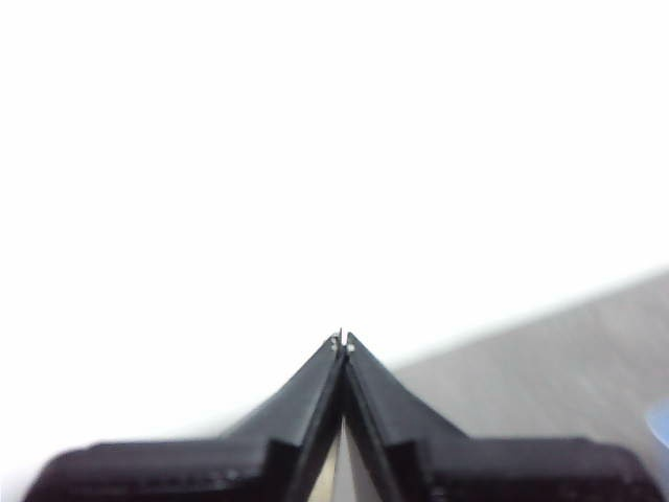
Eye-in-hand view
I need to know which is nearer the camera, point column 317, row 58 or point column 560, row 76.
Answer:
point column 317, row 58
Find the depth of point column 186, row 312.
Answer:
approximately 724 millimetres
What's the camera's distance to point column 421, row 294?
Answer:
approximately 839 millimetres
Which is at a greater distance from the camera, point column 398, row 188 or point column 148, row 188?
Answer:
point column 398, row 188
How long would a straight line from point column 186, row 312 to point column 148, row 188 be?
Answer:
approximately 194 millimetres
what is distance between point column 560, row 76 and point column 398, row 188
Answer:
approximately 315 millimetres
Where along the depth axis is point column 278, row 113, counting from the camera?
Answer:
approximately 663 millimetres
